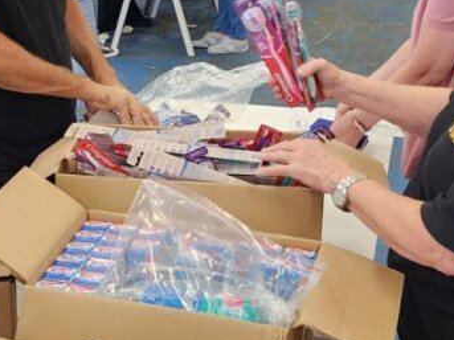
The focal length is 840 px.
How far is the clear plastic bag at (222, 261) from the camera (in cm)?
131.0
